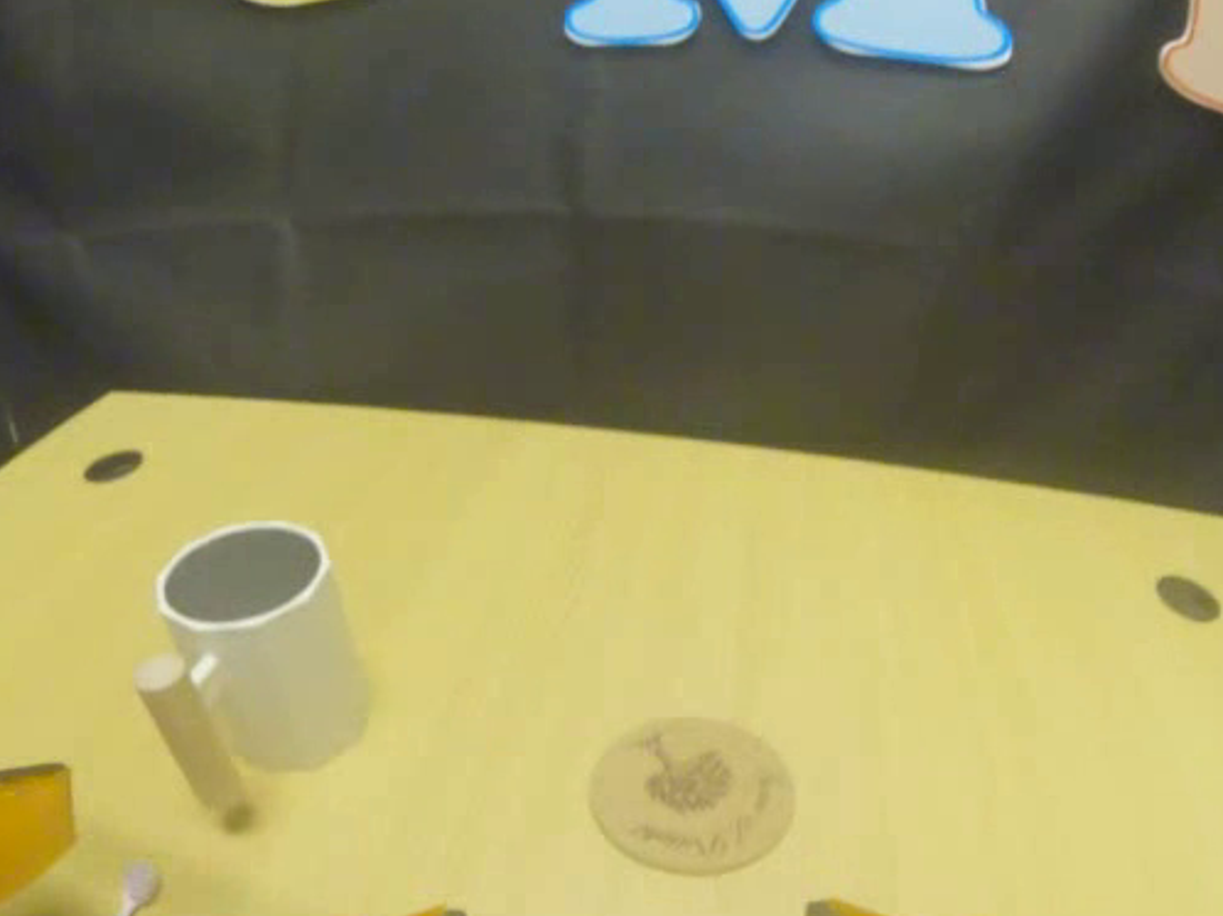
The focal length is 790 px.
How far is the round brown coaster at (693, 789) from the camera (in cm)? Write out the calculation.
Physical size ≈ 9.2 cm
Edges: (590, 795), (794, 795)
Apparent size = 794 − 590 = 204 px
Distance = focal length × physical size / apparent size = 790 × 9.2 / 204 = 35.6 cm
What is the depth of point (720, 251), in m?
0.606
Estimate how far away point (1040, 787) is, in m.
0.342
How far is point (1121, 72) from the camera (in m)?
0.415
